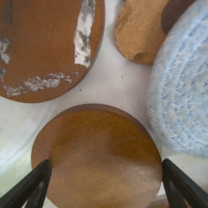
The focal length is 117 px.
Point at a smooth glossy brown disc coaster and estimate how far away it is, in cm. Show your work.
Location: (97, 158)
Edge pixels: (30, 156), (160, 156)
Apparent size = 160 - 30 = 130 px
True size ≈ 10.2 cm
Distance from the camera = focal length · true size / apparent size = 117 · 10.2 / 130 = 9.2 cm
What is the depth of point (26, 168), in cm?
11.7
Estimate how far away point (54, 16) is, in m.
0.067
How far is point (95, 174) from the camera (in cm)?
9.6
